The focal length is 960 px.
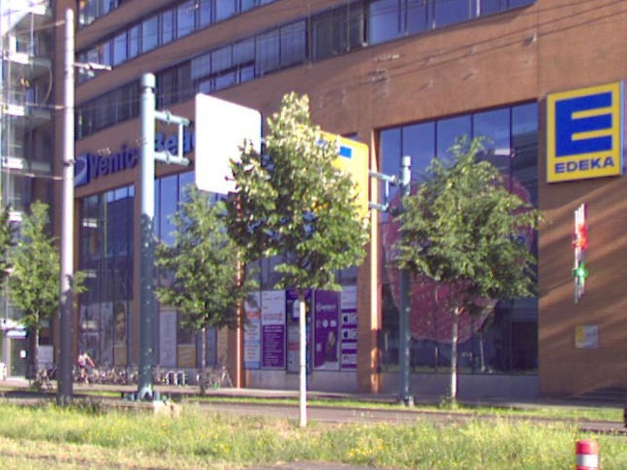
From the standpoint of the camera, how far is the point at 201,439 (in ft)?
56.8

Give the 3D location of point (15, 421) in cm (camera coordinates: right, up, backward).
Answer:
(-679, -410, -2111)

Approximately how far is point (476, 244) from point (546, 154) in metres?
7.55

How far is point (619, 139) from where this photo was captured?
33640 mm

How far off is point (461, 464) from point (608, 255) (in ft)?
70.6

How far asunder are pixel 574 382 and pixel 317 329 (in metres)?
11.3

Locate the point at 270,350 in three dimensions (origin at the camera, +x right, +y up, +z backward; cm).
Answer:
(-195, -502, -4267)

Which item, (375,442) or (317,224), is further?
(317,224)

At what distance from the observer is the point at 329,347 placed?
133 feet

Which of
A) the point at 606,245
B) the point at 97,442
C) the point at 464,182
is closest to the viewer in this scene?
the point at 97,442

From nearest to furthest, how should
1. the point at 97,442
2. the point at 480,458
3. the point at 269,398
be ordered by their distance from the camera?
the point at 480,458
the point at 97,442
the point at 269,398

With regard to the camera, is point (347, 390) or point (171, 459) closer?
point (171, 459)

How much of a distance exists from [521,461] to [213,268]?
22.2 m

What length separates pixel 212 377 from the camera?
42.5 m

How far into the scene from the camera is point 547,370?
113 feet

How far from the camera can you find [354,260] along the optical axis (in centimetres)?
1780

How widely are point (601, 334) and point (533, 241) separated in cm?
402

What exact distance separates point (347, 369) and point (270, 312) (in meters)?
4.94

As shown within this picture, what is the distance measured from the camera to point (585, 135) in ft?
112

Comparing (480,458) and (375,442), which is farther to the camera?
(375,442)

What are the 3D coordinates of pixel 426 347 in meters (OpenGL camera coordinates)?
(4.35, -4.32, -38.23)

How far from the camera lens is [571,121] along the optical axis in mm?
34556

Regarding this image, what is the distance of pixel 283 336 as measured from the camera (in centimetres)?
4231
